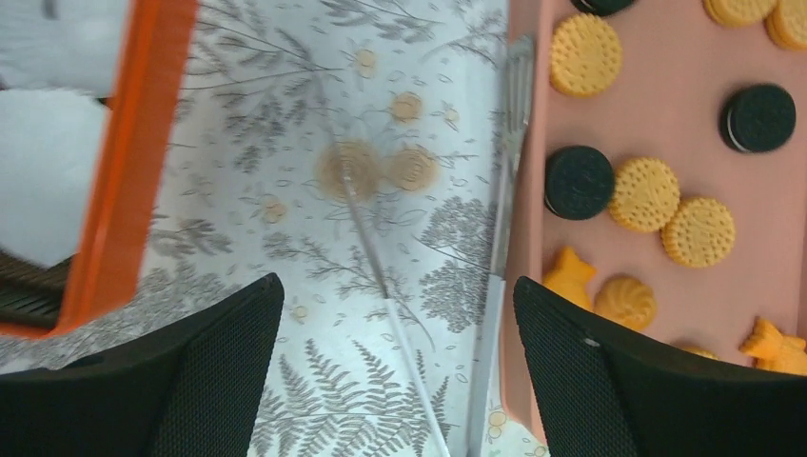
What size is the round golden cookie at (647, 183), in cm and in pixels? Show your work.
Physical size ≈ 4.7 cm
Edges: (638, 232), (653, 158)
Apparent size = √((653 − 638)² + (232 − 158)²) = 76 px
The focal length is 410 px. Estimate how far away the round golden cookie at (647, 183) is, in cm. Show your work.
Distance = focal length × physical size ÷ apparent size = 410 × 4.7 ÷ 76 = 25.4 cm
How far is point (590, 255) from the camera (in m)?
0.267
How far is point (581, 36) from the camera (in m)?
0.239
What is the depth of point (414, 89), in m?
0.259
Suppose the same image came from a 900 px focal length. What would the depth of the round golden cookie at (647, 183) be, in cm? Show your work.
Distance = focal length × physical size ÷ apparent size = 900 × 4.7 ÷ 76 = 55.7 cm
